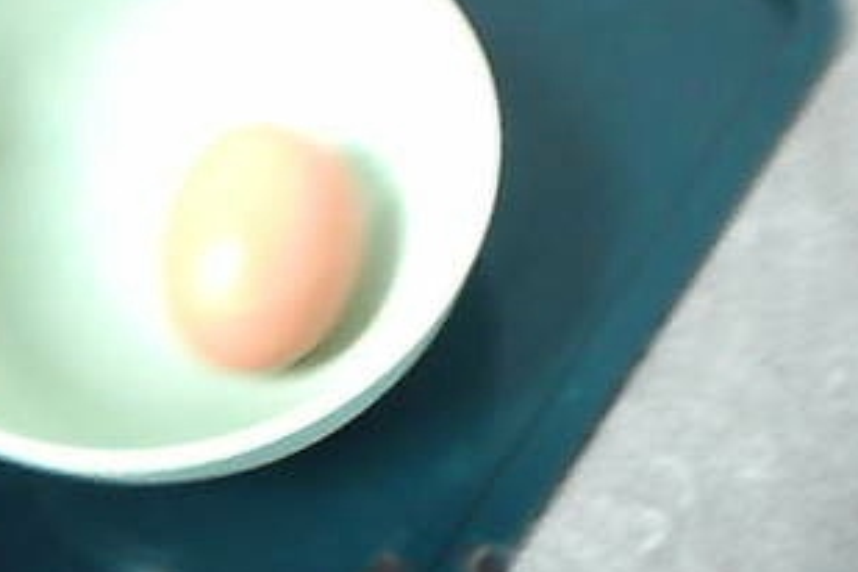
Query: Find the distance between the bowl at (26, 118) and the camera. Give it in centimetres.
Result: 28.6 centimetres
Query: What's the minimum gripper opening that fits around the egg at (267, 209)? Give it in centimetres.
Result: 4.2 centimetres
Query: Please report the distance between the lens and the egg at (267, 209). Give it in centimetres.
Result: 26.2 centimetres
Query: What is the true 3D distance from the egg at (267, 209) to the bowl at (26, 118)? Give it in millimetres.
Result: 66 millimetres
